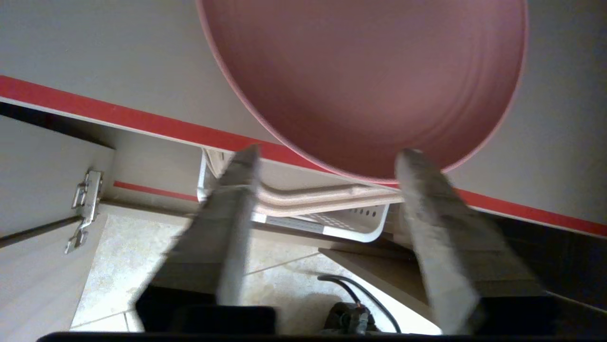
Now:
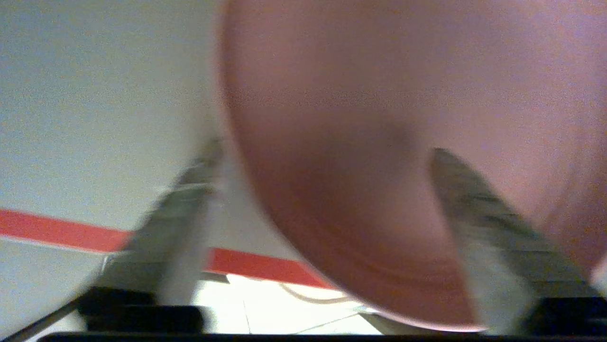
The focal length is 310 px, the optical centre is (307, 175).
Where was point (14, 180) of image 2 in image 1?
[47, 64]
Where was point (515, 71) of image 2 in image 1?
[435, 16]
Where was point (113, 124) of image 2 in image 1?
[123, 27]
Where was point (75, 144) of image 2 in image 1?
[93, 40]
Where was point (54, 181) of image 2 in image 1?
[78, 67]
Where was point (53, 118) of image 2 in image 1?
[75, 17]
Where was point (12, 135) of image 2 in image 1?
[44, 28]
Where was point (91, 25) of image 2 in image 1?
out of view
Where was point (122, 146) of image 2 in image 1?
[130, 45]
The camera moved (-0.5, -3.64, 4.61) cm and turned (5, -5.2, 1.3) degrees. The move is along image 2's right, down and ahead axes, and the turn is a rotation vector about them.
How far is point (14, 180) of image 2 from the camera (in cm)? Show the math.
Match in image 1: (47, 64)
Lens distortion: small
With the camera's turn undone = (47, 64) rotated by (-5, 5.2, -1.3) degrees = (95, 105)
Disparity in x = 95 − 14 = 81 px
Pixels from centre = 95 − 307 = -212 px
Depth = (focal length × move right − pixels from centre × move ahead) ÷ disparity = (310 × (-0.5) − (-212) × 4.61) ÷ 81 = (-155 − (-977.32)) ÷ 81 = 822.32 ÷ 81 = 10.2 cm
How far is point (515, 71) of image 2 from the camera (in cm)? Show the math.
Match in image 1: (435, 16)
Lens distortion: small
With the camera's turn undone = (435, 16) rotated by (-5, 5.2, -1.3) degrees = (460, 40)
Disparity in x = 460 − 515 = -55 px
Pixels from centre = 460 − 307 = 153 px
Depth = (focal length × move right − pixels from centre × move ahead) ÷ disparity = (310 × (-0.5) − 153 × 4.61) ÷ (-55) = (-155 − 705.33) ÷ (-55) = -860.33 ÷ (-55) = 15.6 cm
